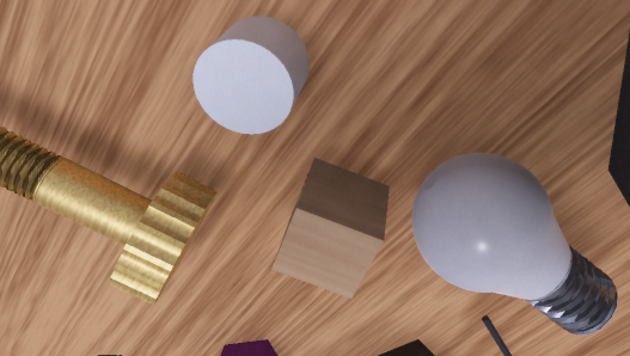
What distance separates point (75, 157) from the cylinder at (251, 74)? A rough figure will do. 11 cm.
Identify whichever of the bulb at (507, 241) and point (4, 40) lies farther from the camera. Point (4, 40).
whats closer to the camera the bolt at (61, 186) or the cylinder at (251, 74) The cylinder.
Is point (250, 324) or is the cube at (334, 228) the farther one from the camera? Point (250, 324).
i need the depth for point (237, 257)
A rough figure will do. 23 cm.
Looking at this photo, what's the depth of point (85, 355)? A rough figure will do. 30 cm.
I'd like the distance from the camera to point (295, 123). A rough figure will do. 19 cm.
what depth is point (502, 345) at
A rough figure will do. 23 cm.
